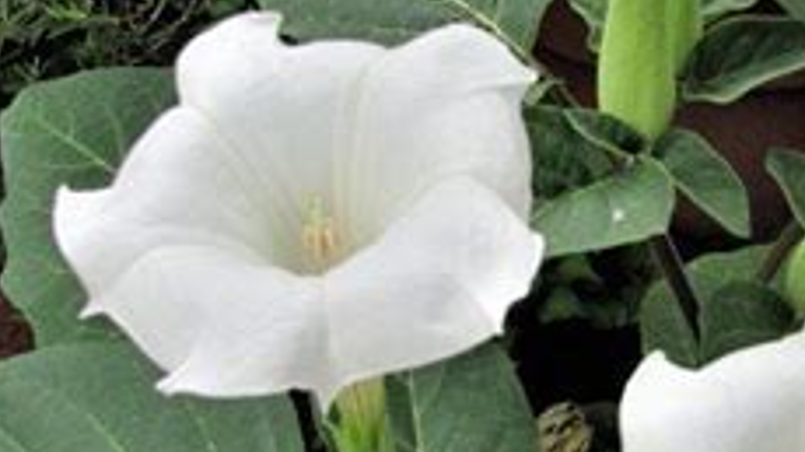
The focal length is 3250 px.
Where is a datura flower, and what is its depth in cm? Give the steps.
Position in the image: (313, 211)
Edge pixels: (82, 282), (526, 145)
Span in pixels = sqrt((526 - 82)^2 + (282 - 145)^2) = 465 px
Real span ≈ 14.0 cm
Depth = focal length * real span / span in pixels = 3250 * 14.0 / 465 = 97.8 cm
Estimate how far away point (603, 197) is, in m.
1.144
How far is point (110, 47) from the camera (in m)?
1.519
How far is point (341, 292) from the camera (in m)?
0.948
